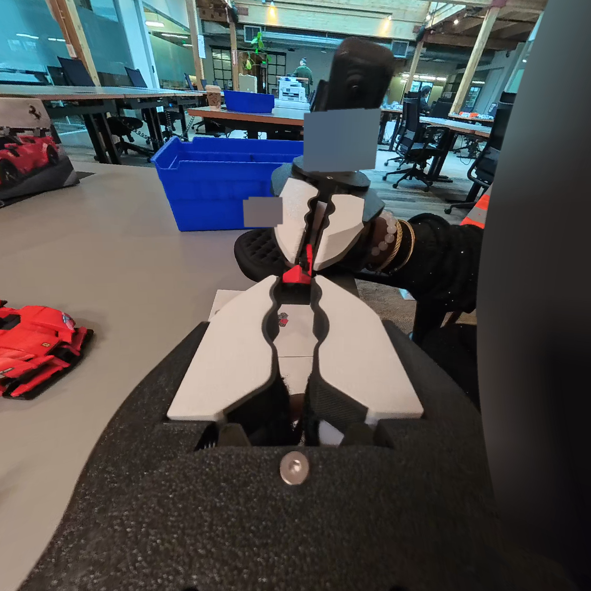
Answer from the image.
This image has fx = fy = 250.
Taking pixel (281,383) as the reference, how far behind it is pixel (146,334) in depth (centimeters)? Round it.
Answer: Approximately 4 cm.
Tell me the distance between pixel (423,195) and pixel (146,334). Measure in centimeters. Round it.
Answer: Approximately 361 cm.
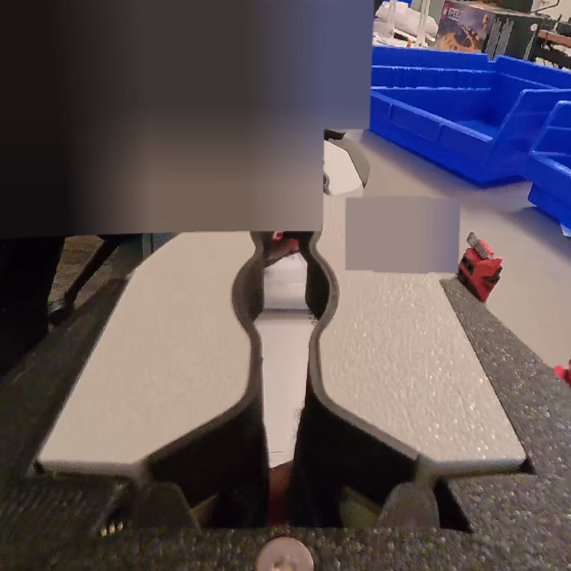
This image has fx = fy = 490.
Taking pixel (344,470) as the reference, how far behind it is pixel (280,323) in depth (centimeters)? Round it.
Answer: Approximately 21 cm.
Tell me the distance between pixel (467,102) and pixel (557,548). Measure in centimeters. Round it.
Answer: Approximately 77 cm.
